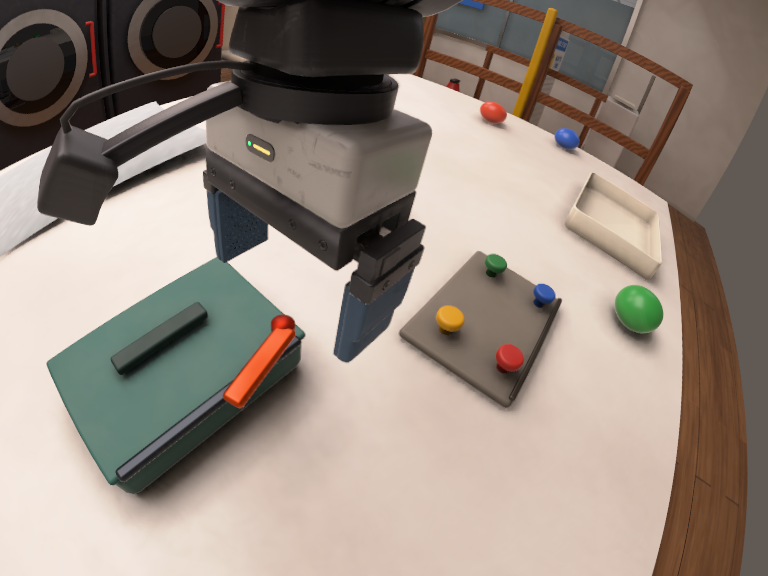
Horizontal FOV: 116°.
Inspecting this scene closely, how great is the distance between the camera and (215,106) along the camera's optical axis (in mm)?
113

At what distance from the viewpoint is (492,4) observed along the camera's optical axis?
2.188m

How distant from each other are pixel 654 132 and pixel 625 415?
174.78 inches

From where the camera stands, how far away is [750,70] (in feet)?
7.051

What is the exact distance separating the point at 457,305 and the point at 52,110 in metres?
2.462

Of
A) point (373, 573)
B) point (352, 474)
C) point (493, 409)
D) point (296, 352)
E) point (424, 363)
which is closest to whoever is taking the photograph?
point (373, 573)

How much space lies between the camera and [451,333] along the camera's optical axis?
429 millimetres

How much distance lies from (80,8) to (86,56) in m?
0.311

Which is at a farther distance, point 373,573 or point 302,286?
point 302,286

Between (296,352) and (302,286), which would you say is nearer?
(296,352)

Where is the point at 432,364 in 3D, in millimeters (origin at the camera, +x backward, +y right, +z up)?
(-407, 53, -84)

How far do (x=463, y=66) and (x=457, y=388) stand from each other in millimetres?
2956

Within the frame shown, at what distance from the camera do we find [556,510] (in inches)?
11.89

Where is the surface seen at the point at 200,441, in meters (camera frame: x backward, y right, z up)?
(-0.282, -0.158, -0.133)

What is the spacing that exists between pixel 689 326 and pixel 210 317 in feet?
8.799

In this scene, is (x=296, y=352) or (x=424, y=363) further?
(x=424, y=363)

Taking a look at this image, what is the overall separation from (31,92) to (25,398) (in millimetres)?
2164

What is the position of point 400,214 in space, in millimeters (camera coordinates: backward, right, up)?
(-169, 7, 33)

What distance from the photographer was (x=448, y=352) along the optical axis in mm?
408

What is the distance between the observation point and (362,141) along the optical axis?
11.7 cm

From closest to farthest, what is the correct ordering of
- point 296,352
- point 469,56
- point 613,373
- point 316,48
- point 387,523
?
point 316,48 → point 387,523 → point 296,352 → point 613,373 → point 469,56

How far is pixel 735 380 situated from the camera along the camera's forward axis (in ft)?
5.328

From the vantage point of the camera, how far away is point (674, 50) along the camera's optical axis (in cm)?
264.0
